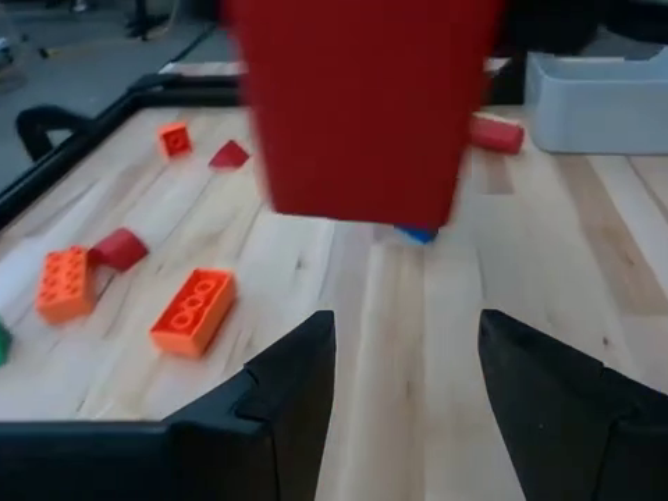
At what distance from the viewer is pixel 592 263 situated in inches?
13.58

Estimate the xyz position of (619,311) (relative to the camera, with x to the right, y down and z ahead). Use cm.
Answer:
(20.3, 4.3, 30.5)

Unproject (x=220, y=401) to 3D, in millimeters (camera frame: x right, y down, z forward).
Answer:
(-16, 21, 64)

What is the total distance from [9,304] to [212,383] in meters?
0.20

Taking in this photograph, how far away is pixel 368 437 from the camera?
0.25 meters

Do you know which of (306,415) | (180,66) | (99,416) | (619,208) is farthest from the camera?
(180,66)

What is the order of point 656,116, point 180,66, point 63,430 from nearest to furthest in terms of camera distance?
point 63,430 → point 656,116 → point 180,66

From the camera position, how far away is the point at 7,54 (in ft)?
12.88

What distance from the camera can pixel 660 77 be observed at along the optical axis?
51.6cm

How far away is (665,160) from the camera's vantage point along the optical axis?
453 millimetres

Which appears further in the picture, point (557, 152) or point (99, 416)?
point (557, 152)

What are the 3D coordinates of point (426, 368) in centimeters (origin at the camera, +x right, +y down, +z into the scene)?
(6.0, 7.6, 28.6)

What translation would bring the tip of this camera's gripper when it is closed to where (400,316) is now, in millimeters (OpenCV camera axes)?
(30, 27, 213)

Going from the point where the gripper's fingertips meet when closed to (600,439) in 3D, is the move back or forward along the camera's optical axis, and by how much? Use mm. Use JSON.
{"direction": "back", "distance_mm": 51}

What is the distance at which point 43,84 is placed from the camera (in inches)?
142.74

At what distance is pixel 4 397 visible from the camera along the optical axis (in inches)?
11.85

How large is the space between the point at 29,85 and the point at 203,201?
13.248ft

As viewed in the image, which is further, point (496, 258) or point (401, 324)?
point (496, 258)

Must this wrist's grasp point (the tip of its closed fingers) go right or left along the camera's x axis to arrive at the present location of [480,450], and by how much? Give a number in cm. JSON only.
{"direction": "right", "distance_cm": 6.3}

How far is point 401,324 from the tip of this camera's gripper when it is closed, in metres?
0.21

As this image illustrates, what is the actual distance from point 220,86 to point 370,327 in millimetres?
500

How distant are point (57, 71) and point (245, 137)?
13.618 ft

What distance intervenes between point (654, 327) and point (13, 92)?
4.34 metres

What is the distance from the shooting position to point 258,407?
0.206 feet

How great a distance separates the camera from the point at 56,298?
13.42 inches

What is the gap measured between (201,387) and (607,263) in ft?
1.04

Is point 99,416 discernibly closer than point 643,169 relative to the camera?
Yes
